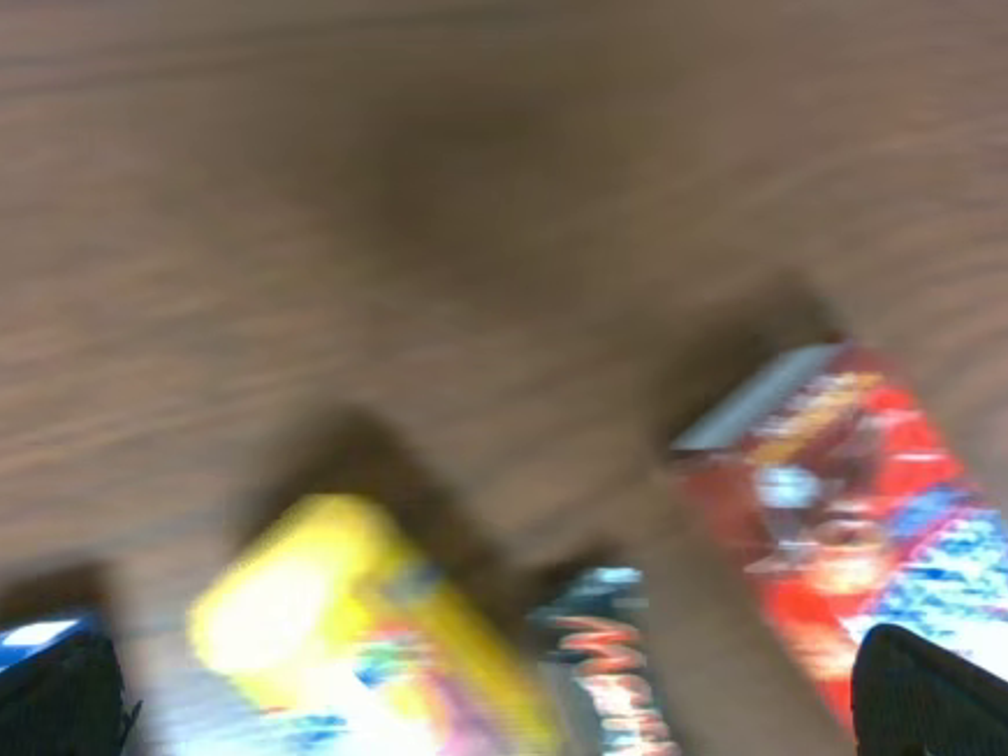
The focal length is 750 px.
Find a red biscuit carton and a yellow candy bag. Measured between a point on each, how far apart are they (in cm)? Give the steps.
Red biscuit carton: pixel (865, 536), depth ≈ 22.0 cm
Yellow candy bag: pixel (334, 624), depth ≈ 18.9 cm
Gap across the image ≈ 15.1 cm
Depth gap = 22.0 − 18.9 = 3.1 cm
Straight-line distance = √(gap across the image² + depth gap²) = √(15.1² + 3.1²) = 15.4 cm
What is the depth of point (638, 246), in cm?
26.0
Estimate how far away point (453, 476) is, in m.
0.248
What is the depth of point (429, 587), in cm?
20.8
